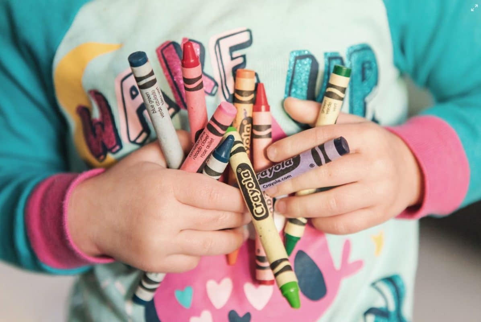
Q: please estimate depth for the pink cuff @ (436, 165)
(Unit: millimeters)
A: 330 mm
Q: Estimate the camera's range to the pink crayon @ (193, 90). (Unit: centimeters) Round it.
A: 28 cm
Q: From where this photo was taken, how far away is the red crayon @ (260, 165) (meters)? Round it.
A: 0.30 m
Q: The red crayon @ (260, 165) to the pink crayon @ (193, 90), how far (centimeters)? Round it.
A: 5 cm
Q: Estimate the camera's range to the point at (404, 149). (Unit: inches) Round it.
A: 13 in
